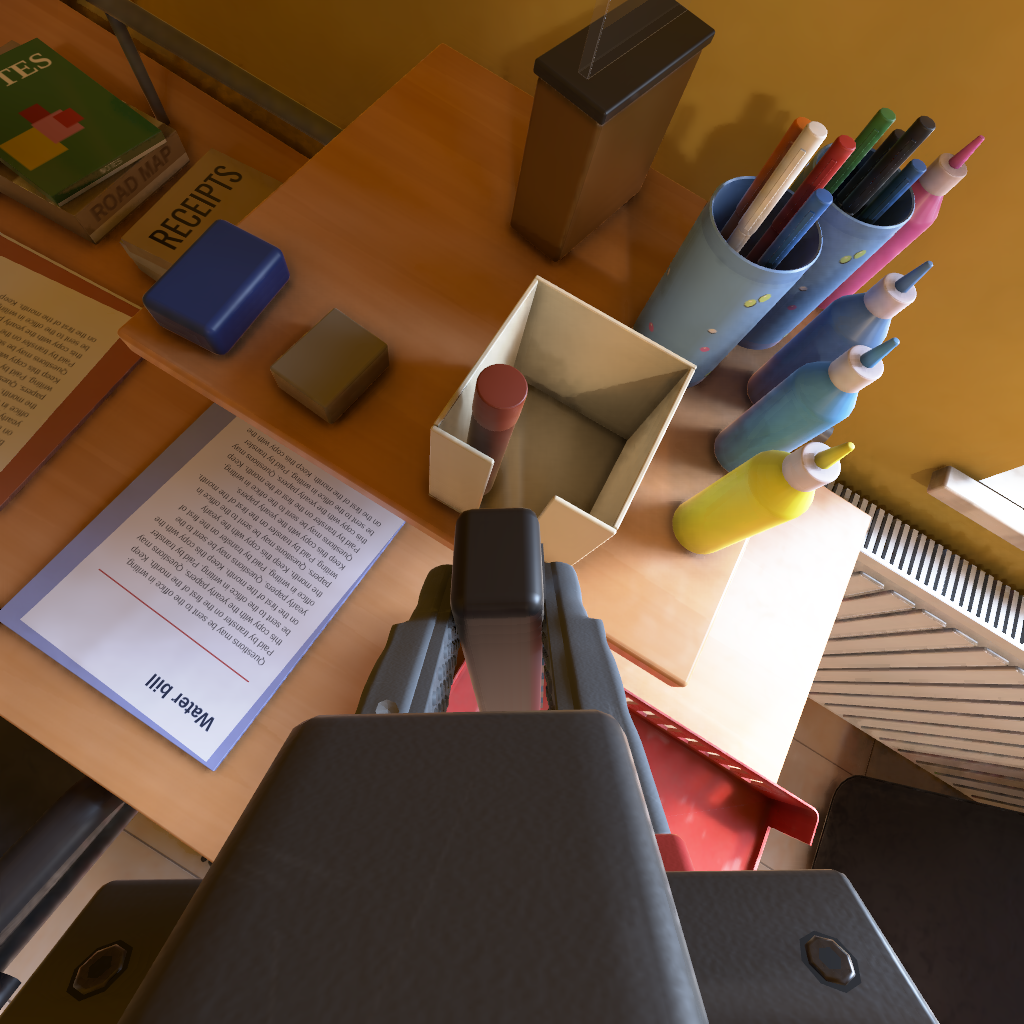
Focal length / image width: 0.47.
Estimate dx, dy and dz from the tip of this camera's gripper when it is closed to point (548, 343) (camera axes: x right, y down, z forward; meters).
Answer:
(0.026, -0.128, 0.147)

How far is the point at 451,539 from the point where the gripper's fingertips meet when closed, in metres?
0.160

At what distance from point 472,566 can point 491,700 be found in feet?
0.225

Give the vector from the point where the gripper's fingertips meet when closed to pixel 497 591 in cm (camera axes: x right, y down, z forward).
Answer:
(0.0, -0.5, -4.1)

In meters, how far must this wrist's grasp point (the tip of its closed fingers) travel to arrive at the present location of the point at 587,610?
0.168

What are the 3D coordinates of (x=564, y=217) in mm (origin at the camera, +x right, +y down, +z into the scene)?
(37, -208, 361)

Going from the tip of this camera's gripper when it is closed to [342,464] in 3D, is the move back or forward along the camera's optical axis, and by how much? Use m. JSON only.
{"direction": "forward", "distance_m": 0.158}

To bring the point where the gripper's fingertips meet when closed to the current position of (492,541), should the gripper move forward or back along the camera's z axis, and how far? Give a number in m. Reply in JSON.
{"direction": "back", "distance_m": 0.031}

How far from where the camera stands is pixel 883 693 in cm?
98.6

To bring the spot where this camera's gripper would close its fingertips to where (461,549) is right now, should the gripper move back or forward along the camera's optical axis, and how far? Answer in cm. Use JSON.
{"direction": "back", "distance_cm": 3.2}

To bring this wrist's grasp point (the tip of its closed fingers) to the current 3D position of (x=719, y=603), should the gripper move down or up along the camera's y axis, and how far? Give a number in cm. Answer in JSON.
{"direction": "down", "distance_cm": 3.6}

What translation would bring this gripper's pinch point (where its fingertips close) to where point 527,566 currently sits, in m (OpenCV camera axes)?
(0.007, -0.011, -0.036)

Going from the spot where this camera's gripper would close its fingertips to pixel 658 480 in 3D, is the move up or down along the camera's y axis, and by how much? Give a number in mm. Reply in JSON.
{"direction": "up", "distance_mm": 47}

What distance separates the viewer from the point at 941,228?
0.432m

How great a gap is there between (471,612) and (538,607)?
0.055ft

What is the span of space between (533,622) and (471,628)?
16mm

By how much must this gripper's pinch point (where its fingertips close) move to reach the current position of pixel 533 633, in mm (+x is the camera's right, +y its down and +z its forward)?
(9, 8, -31)

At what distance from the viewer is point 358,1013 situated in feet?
0.085

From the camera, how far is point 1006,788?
1.055 meters

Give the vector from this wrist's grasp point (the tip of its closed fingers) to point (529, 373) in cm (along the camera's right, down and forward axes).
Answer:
(1.5, -11.9, 18.3)
